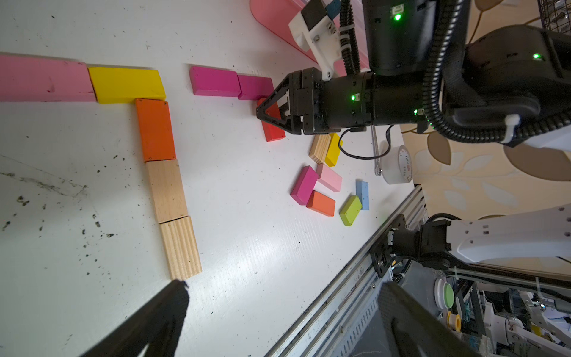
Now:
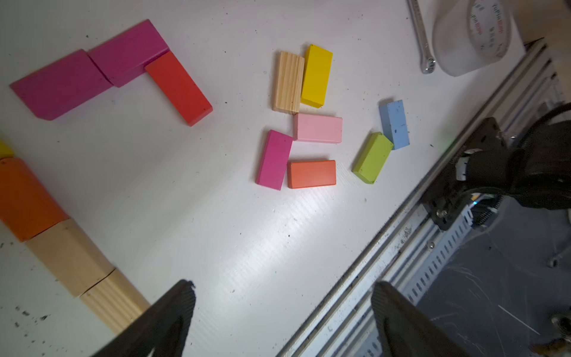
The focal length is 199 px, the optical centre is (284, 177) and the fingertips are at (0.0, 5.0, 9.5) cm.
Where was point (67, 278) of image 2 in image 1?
[161, 204]
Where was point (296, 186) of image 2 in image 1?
[314, 207]
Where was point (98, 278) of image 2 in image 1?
[181, 214]
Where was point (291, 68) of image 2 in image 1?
[325, 138]
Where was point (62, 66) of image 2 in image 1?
[223, 73]
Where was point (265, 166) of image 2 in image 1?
[301, 186]
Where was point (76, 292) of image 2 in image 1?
[160, 219]
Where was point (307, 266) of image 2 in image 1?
[304, 272]
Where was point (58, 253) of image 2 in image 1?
[164, 181]
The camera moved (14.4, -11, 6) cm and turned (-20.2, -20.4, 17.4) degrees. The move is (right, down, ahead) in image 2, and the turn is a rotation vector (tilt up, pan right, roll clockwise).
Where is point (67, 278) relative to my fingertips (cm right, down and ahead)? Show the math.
In image 1: (161, 204)
Lens distortion: small
With the camera's turn undone = (161, 204) rotated by (20.2, 20.4, -17.4) degrees = (246, 156)
Disparity in x = 246 - 67 = 179 px
Pixels from centre = 246 - 284 = -38 px
Depth = (focal length * move right - pixels from centre * move ahead) / disparity = (199 * 14.4 - (-38) * 6) / 179 = (2865.6 - (-228)) / 179 = 3093.6 / 179 = 17.3 cm
Right of the camera ≈ -18.9 cm
Down from the camera ≈ 8.2 cm
Offset = (right, down, depth) - fingertips = (-18.9, 8.2, 17.3) - (0.0, 5.0, 9.5) = (-18.9, 3.2, 7.8) cm
Would closing now pinch that exact spot? no
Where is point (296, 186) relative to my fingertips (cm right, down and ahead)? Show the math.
In image 1: (314, 207)
Lens distortion: small
With the camera's turn undone = (314, 207) rotated by (20.2, 20.4, -17.4) degrees = (393, 111)
Disparity in x = 393 - 296 = 97 px
Pixels from centre = 393 - 284 = 109 px
Depth = (focal length * move right - pixels from centre * move ahead) / disparity = (199 * 14.4 - 109 * 6) / 97 = (2865.6 - 654) / 97 = 2211.6 / 97 = 22.8 cm
Right of the camera = (x - centre x) * depth / focal length = (296 - 284) * 22.8 / 199 = 1.4 cm
Down from the camera = (y - centre y) * depth / focal length = (186 - 177) * 22.8 / 199 = 1.0 cm
Offset = (right, down, depth) - fingertips = (1.4, 1.0, 22.8) - (0.0, 5.0, 9.5) = (1.4, -4.0, 13.3) cm
Would closing now pinch that exact spot? no
